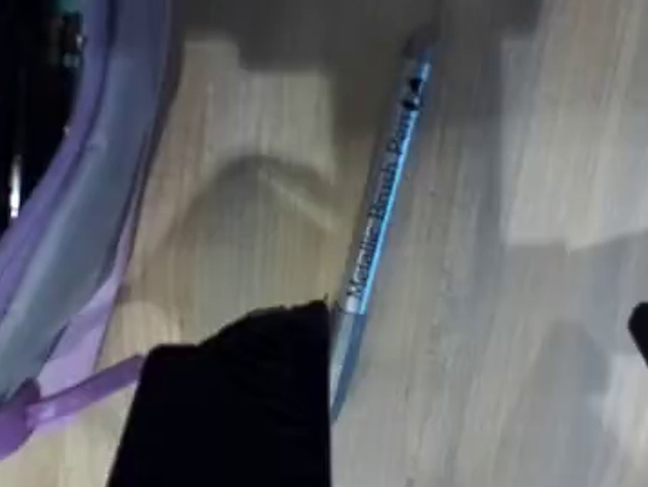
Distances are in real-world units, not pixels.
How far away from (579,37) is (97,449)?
233 millimetres

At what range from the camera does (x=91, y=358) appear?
237 mm

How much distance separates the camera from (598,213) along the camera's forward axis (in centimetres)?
24.5

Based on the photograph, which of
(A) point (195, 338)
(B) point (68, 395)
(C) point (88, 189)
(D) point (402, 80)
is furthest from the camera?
(A) point (195, 338)

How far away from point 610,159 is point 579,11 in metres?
0.05

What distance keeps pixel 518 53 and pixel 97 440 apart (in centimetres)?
21.1

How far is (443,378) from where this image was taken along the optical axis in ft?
0.84

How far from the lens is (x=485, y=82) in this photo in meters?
0.23

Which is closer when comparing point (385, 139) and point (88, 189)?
point (88, 189)

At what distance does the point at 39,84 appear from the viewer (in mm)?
188

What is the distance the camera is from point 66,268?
150mm

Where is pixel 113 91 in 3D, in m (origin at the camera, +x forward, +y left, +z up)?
(0.141, 0.044, 0.032)

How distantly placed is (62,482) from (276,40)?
7.30 inches

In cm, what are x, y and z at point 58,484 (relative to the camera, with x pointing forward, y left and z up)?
(25.6, 10.4, -9.4)

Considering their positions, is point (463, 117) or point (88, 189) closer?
point (88, 189)

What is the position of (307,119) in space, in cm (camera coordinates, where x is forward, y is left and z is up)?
(23.2, 0.6, 4.3)

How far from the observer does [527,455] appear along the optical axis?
26.6 cm

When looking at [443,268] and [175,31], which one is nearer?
[175,31]

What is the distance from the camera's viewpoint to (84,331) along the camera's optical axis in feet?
0.74

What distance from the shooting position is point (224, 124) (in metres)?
0.23

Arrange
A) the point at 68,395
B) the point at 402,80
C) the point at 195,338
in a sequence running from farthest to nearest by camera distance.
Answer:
1. the point at 195,338
2. the point at 402,80
3. the point at 68,395

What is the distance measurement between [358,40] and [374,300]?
0.09 metres

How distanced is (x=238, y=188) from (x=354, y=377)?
8.5 centimetres
